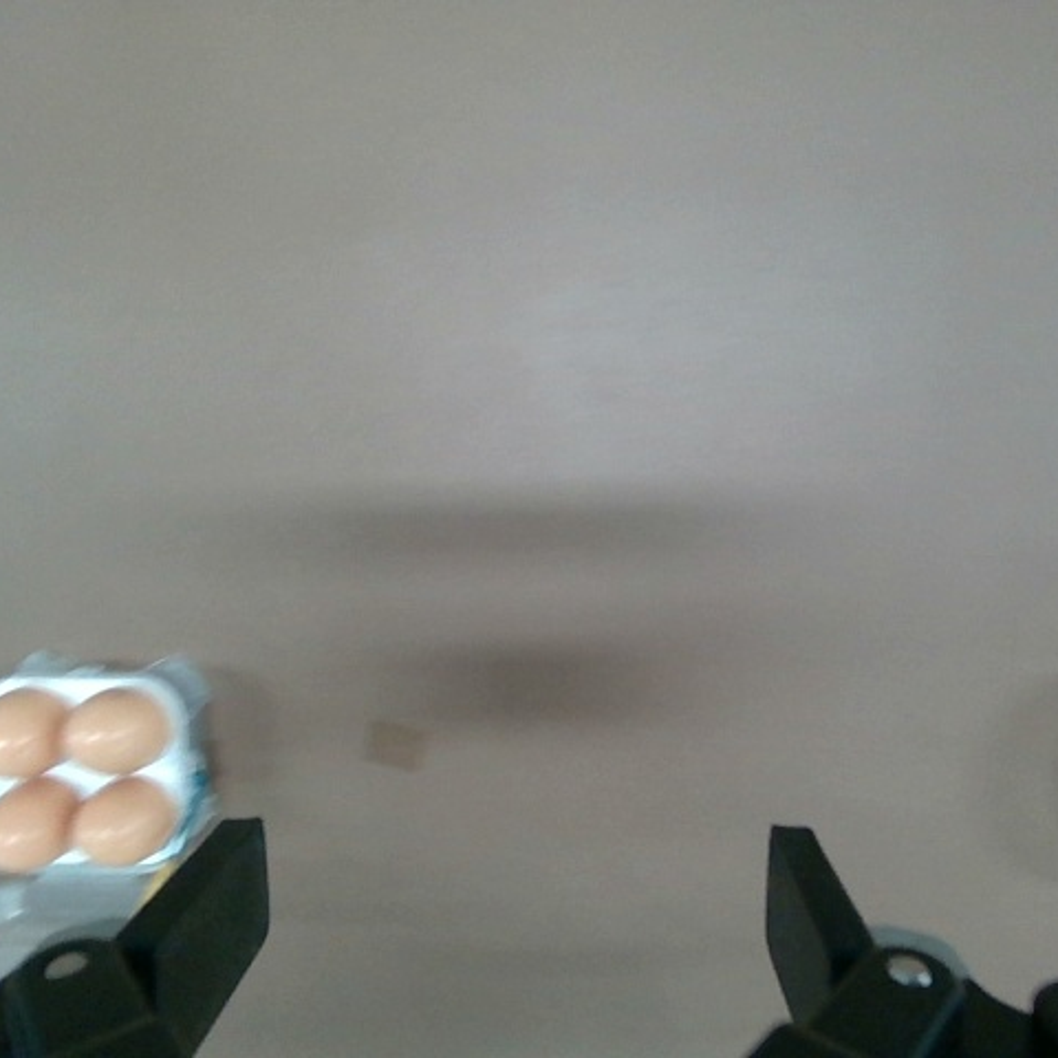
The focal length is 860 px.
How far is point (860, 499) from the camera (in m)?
0.430
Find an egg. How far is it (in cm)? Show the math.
Location: (14, 732)
Opposite edges: (7, 777), (19, 690)
Size in the image = √((19 - 7)² + (777 - 690)²) = 88 px
Actual size ≈ 4.0 cm
Depth = focal length × actual size / size in the image = 860 × 4.0 / 88 = 39.1 cm
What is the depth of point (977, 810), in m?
0.450
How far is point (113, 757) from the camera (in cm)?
39.8
